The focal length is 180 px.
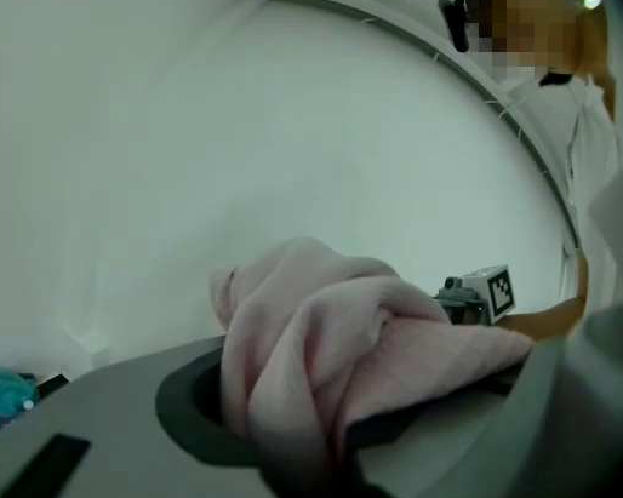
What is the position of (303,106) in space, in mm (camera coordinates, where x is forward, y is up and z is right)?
(627, 585, -16)

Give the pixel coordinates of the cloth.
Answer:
(319, 341)

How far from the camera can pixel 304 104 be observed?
629 mm

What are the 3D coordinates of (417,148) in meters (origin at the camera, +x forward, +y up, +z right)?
(0.745, 0.459, 0.511)

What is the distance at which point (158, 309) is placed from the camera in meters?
0.513

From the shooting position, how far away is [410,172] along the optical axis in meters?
0.730

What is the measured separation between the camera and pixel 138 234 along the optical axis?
1.575 ft

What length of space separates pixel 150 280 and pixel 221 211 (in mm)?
365

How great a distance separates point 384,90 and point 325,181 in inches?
25.22

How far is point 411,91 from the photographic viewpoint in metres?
0.760

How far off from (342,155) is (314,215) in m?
0.267

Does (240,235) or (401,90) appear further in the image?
(401,90)

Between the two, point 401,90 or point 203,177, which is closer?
point 203,177

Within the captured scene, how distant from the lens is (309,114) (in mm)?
632

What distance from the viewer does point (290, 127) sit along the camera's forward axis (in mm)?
617

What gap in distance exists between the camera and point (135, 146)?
0.455m

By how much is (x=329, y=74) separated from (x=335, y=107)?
0.215m
